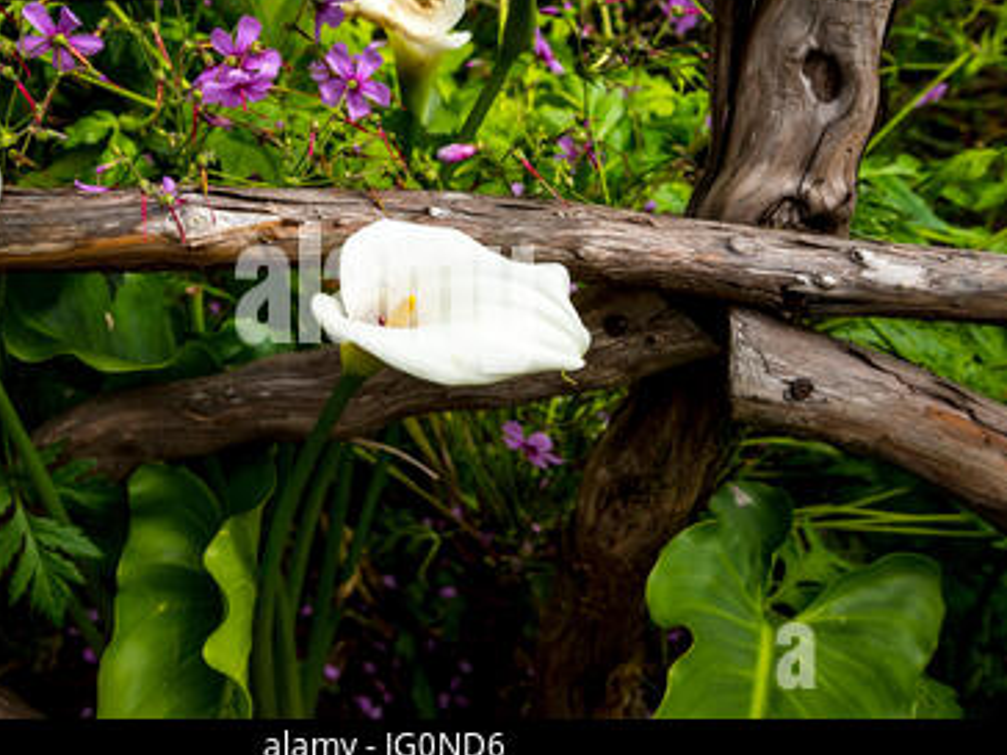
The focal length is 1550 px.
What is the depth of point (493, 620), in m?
1.175
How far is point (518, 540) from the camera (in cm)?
114.0
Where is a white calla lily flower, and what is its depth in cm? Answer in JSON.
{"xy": [452, 308], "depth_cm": 74.8}
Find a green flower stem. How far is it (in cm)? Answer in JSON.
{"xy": [15, 438], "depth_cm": 83.8}
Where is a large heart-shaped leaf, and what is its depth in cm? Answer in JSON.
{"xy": [800, 645], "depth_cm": 84.8}
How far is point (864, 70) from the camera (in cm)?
85.4
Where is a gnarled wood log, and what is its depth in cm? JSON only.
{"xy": [687, 407], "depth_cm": 91.9}
